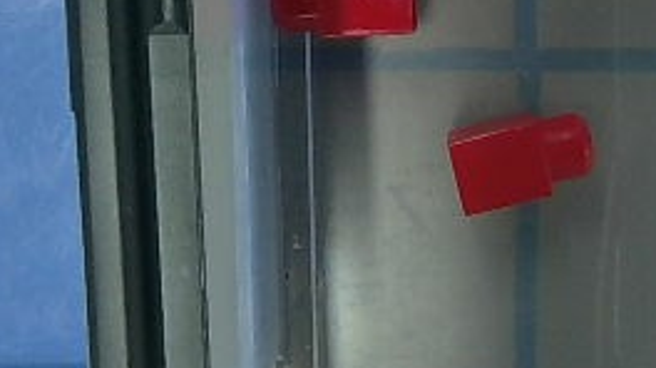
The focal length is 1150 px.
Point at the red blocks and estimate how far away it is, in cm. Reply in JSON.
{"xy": [518, 160], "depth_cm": 45.4}
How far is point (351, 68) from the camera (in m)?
0.486
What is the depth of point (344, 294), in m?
0.496
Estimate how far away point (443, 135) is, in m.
0.489
